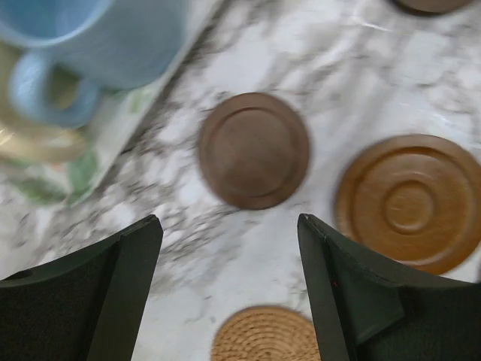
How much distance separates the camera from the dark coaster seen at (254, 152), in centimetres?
23 cm
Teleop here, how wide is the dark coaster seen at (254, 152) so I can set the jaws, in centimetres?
8 cm
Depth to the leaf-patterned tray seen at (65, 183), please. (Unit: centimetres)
25 cm
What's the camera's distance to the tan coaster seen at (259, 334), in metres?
0.24 m
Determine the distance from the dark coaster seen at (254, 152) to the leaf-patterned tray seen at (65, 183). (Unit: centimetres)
16 cm
